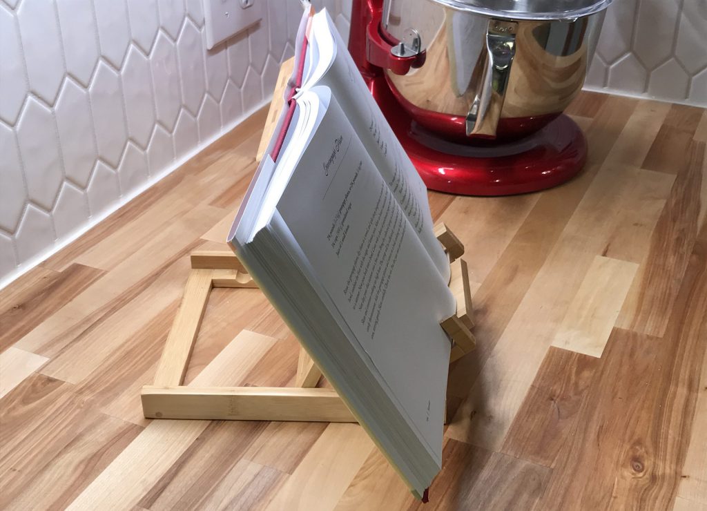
### Between the bowl handle and the open book, what's closest to the camera?
open book

### How far back from the lens is the mixer base in millimetres? Roughly is fine. Number only.
1286

### How far off is the book page seen at (373, 265) from whoever took this picture in millimetres? Roughly is fine. Number only.
842

### Has the wooden book stand seen at (307, 372) got more than 1700 millimetres of space between it and the camera?
Nope.

### distance from camera to the point at (0, 197) in millimetres? Roughly is fine. Number only.
1082

### Tell me the distance between the camera and the point at (629, 171). [millimetres] Roughly is fine. Number only.
1318

